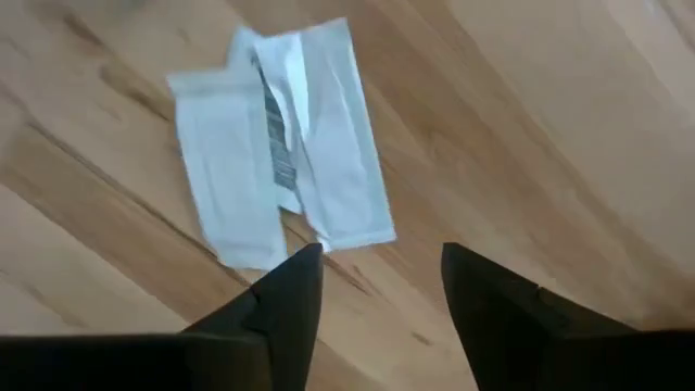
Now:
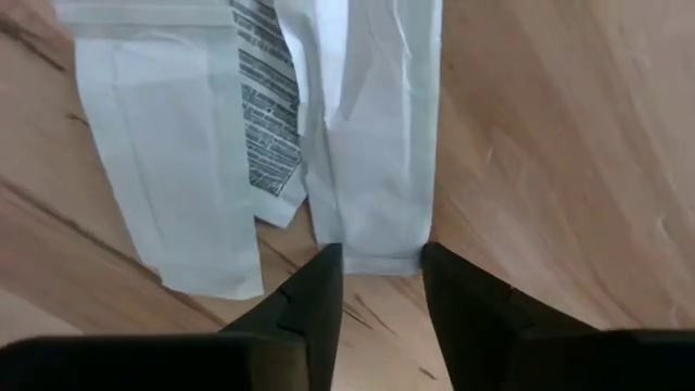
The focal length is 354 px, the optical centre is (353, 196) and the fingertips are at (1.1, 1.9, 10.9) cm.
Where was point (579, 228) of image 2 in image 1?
[511, 201]
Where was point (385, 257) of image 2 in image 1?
[363, 232]
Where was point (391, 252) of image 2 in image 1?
[366, 227]
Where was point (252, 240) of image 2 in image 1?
[277, 223]
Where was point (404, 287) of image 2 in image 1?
[389, 257]
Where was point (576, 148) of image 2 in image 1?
[493, 143]
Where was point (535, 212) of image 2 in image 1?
[475, 190]
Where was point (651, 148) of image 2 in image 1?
[548, 140]
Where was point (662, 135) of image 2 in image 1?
[554, 131]
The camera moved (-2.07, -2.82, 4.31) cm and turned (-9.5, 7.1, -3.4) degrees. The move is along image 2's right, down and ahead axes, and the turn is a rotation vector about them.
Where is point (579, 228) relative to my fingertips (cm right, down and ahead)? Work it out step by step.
Same point in image 1: (511, 201)
Lens distortion: small
Without the rotation = (511, 201) rotated by (9.5, -7.1, 3.4) degrees = (463, 151)
Shift in x = 463 - 579 = -116 px
Pixels from centre = 463 - 353 = 110 px
Depth = (focal length * move right - pixels from centre * move ahead) / shift = (354 * (-2.07) - 110 * 4.31) / (-116) = (-732.78 - 474.1) / (-116) = -1206.88 / (-116) = 10.4 cm
Right of the camera = (x - centre x) * depth / focal length = (579 - 353) * 10.4 / 354 = 6.6 cm
Down from the camera = (y - centre y) * depth / focal length = (228 - 196) * 10.4 / 354 = 0.9 cm
Offset = (right, down, depth) - fingertips = (6.6, 0.9, 10.4) - (1.1, 1.9, 10.9) = (5.5, -1.0, -0.5) cm
Would closing now pinch that exact spot? no
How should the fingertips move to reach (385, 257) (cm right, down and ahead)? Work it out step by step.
Same point in image 1: (363, 232)
Lens distortion: small
Without the rotation = (363, 232) rotated by (9.5, -7.1, 3.4) degrees = (319, 172)
Shift in y = 172 - 257 = -85 px
Pixels from centre = 172 - 196 = -24 px
Depth = (focal length * move down - pixels from centre * move ahead) / shift = (354 * (-2.82) - (-24) * 4.31) / (-85) = (-998.28 - (-103.44)) / (-85) = -894.84 / (-85) = 10.5 cm
Right of the camera = (x - centre x) * depth / focal length = (385 - 353) * 10.5 / 354 = 0.9 cm
Down from the camera = (y - centre y) * depth / focal length = (257 - 196) * 10.5 / 354 = 1.8 cm
Offset = (right, down, depth) - fingertips = (0.9, 1.8, 10.5) - (1.1, 1.9, 10.9) = (-0.2, -0.1, -0.4) cm
Would closing now pinch that exact spot? yes
